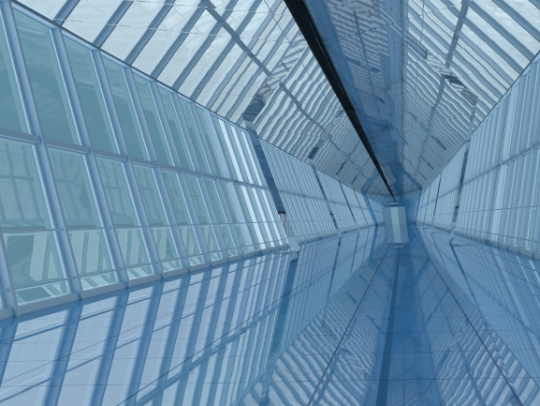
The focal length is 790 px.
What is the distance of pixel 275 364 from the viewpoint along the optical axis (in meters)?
5.68

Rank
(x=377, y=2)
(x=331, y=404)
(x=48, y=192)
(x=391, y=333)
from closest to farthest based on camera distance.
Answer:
(x=331, y=404), (x=391, y=333), (x=377, y=2), (x=48, y=192)

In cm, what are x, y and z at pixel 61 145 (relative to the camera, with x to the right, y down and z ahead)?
(-330, -86, 1272)

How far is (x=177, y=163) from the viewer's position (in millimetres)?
19866

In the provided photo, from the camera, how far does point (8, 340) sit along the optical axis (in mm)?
7571

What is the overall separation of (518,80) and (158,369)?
778 inches

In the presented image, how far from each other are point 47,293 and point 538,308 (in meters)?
26.8

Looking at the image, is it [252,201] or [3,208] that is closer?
[252,201]

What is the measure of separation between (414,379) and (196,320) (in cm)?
385

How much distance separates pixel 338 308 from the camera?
8.98 meters

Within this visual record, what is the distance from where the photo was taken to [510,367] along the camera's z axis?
17.0 ft

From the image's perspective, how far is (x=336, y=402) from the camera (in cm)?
445

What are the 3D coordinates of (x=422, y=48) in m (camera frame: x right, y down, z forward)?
(2.92, -2.86, 15.08)

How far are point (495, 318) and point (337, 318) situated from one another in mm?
1428

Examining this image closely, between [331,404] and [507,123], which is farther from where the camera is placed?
[507,123]

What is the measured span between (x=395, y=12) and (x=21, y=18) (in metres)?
30.4

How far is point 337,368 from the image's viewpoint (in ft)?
17.7

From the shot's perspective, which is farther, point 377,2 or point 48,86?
point 48,86

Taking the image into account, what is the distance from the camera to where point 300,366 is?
18.2 ft

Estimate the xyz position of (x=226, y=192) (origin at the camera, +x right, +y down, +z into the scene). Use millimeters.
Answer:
(-2068, -531, 39504)

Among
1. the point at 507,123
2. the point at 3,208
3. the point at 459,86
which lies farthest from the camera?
the point at 3,208

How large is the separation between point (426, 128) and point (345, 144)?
3.40m

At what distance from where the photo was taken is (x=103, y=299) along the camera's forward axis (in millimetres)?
11587
